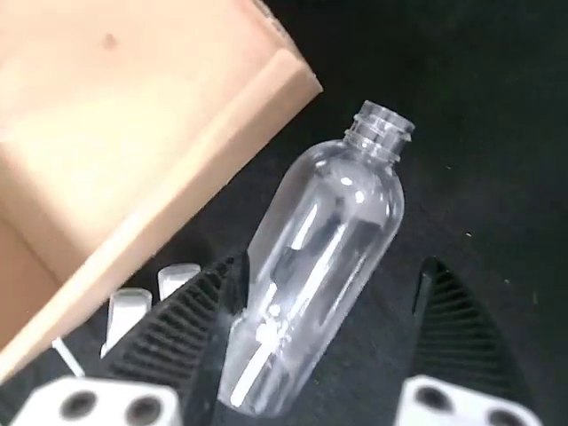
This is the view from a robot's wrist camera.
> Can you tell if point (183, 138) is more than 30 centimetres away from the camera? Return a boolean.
False
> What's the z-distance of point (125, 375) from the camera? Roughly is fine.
Approximately 8 centimetres
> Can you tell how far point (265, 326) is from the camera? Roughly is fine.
Approximately 13 centimetres
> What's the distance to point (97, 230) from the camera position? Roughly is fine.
Approximately 19 centimetres
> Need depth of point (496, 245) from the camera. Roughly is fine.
Approximately 15 centimetres
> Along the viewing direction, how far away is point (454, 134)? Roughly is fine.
Approximately 15 centimetres
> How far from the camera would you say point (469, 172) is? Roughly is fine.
Approximately 15 centimetres
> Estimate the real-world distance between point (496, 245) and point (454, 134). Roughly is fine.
Approximately 4 centimetres
